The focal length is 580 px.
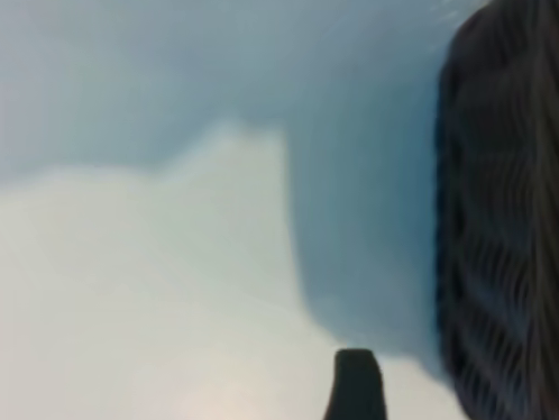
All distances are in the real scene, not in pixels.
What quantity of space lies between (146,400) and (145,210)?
0.04 m

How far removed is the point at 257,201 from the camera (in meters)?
0.14

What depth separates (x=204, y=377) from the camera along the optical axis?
138 millimetres

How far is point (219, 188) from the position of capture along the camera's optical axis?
5.17 inches

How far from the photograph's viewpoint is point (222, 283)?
136 mm

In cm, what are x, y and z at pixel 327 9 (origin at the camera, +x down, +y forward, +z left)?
(-4.6, 13.2, -1.1)

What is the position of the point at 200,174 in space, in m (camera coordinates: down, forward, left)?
(-0.008, 0.130, 0.018)

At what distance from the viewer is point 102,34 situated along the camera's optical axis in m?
0.12

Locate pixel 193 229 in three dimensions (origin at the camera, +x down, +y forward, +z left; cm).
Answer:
(0.4, 13.1, 1.9)

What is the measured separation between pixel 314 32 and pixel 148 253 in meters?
0.06

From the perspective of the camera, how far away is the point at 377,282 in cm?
14.9

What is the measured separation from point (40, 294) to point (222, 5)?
73 millimetres

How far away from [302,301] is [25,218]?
0.215ft

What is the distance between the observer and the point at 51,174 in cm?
12.0

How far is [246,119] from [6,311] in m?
0.07

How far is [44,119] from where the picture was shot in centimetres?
11.8

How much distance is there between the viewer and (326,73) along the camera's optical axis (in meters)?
0.13

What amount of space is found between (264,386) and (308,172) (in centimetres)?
5.4
